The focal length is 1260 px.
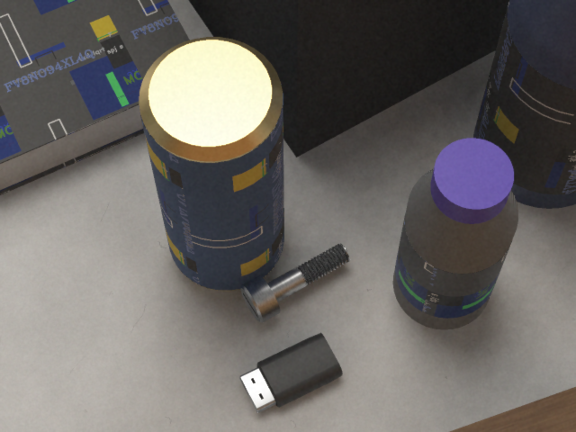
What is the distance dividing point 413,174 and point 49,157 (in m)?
0.171

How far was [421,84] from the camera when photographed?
611 millimetres

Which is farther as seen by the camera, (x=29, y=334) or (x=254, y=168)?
(x=29, y=334)

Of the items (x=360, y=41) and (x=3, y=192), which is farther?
(x=3, y=192)

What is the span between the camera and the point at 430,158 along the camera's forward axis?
0.600m

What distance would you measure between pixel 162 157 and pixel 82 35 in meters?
0.155

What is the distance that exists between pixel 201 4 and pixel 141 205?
0.349 ft

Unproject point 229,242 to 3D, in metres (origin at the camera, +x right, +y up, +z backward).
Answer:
(-0.024, -0.011, -0.519)

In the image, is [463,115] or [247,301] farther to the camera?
[463,115]

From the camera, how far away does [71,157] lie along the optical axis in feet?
1.961

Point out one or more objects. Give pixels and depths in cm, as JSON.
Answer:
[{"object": "plug", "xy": [292, 373], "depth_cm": 54.4}, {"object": "bottle", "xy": [455, 235], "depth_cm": 48.6}]

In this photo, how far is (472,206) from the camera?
18.40 inches

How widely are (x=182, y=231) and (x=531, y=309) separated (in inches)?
6.46

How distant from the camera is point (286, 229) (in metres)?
0.585

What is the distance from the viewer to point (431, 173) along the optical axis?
1.634 feet

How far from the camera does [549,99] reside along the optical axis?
0.507 m

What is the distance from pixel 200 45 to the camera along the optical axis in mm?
470

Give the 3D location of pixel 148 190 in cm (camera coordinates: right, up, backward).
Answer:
(-6.5, 1.2, -59.4)
